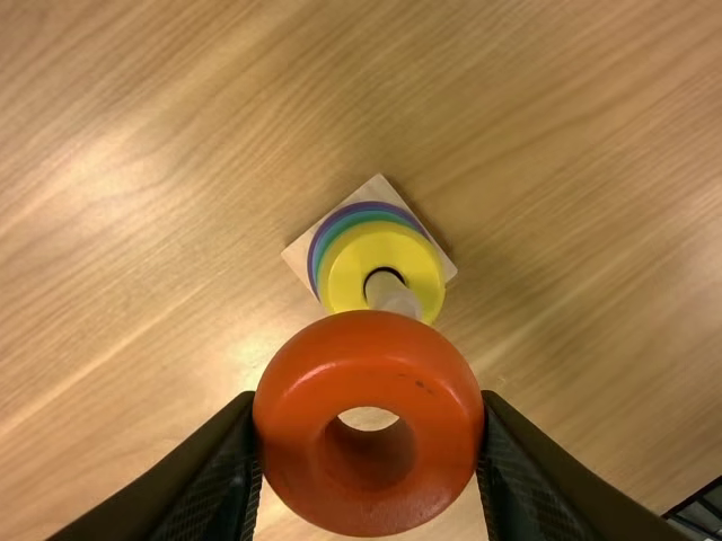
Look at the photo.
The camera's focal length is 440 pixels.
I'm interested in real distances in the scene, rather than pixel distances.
Question: Estimate the distance that separates point (26,47) and point (140,264).
Answer: 153mm

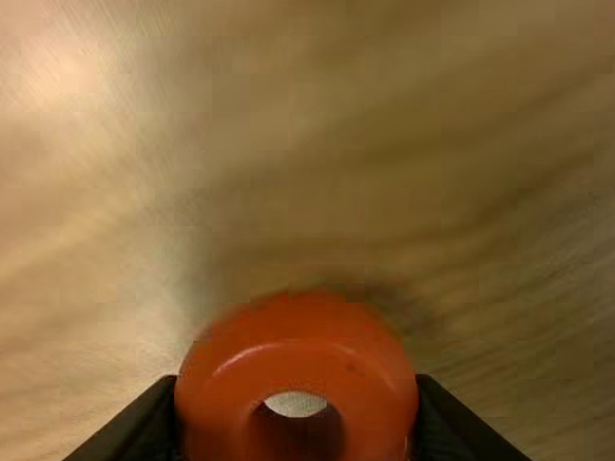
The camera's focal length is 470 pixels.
Question: Estimate the distance that separates point (120,159) and point (440,155).
Answer: 70mm

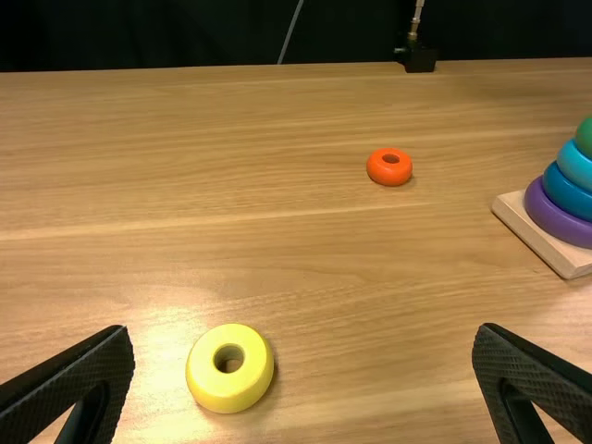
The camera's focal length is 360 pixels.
Question: Estimate the distance that separates point (75,117) and point (194,141).
Answer: 163mm

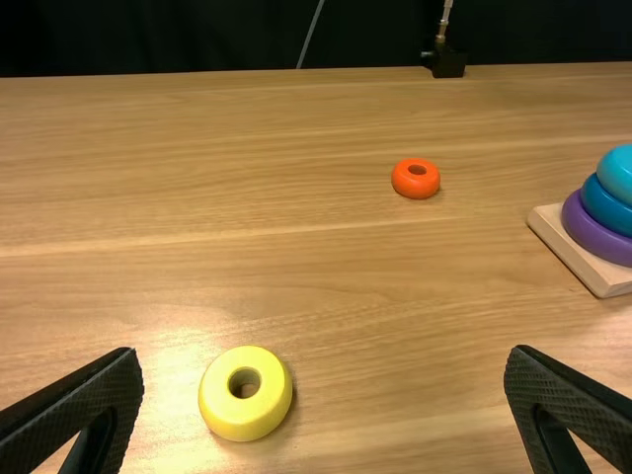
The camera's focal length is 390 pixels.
Question: Estimate the distance that separates point (555,222) and point (534,188).
Answer: 80mm

